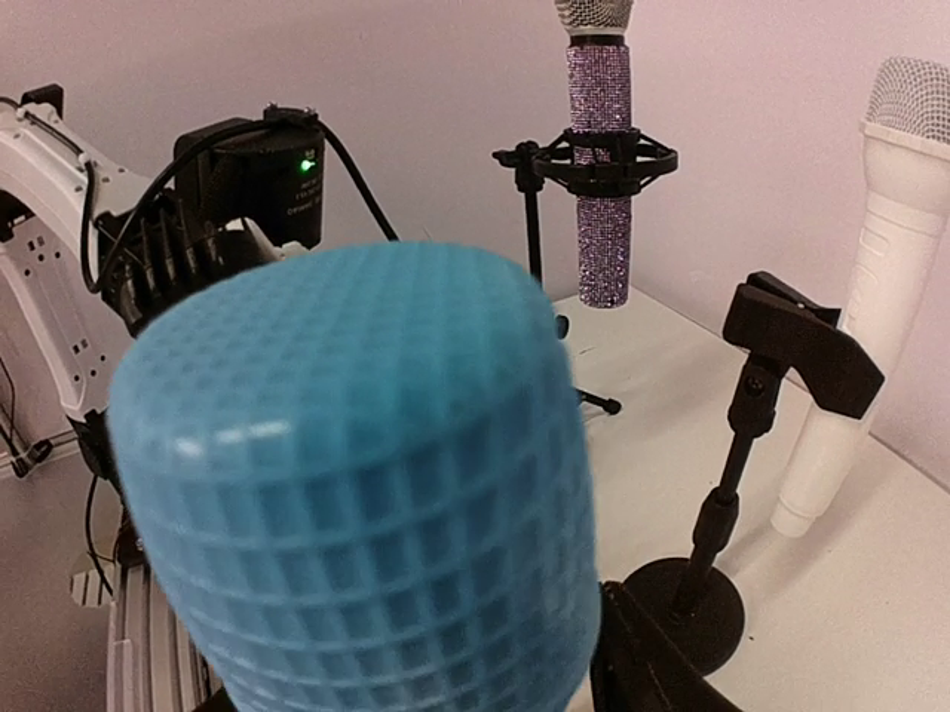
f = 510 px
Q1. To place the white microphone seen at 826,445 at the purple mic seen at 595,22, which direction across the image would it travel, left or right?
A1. Left.

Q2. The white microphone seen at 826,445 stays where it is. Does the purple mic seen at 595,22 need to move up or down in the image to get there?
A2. Down.

